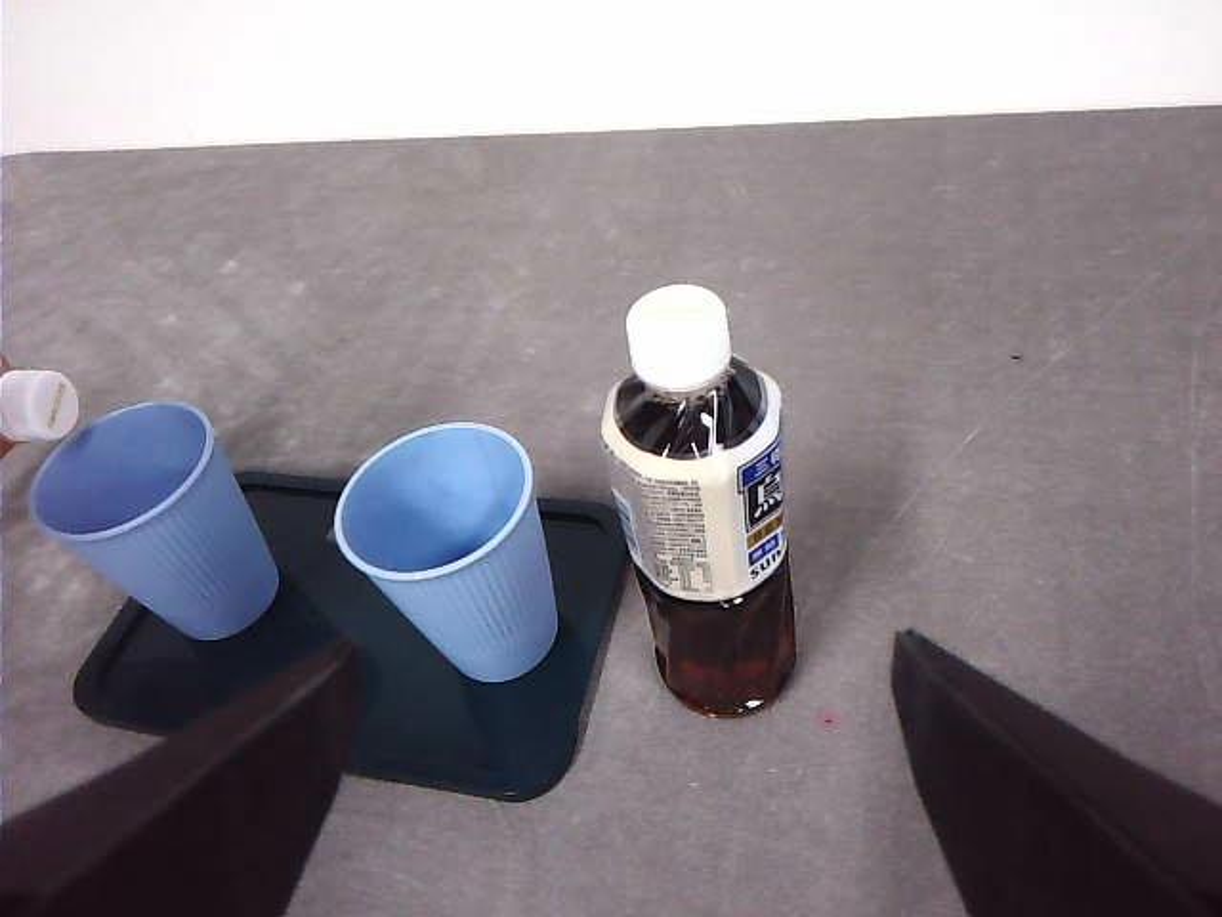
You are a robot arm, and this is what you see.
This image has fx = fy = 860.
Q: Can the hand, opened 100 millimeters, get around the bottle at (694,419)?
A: yes
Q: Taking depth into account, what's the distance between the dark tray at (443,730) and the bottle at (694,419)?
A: 217 millimeters
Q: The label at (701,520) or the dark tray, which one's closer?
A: the label
